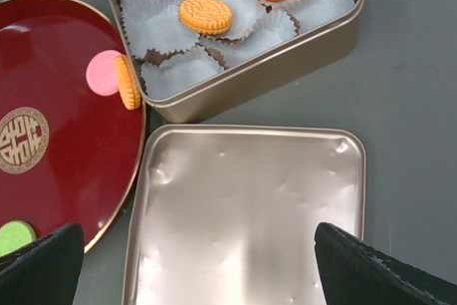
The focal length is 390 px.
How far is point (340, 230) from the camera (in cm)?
13.2
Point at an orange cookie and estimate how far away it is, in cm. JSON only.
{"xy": [202, 14], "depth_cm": 34.5}
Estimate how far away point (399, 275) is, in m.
0.094
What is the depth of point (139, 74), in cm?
33.5
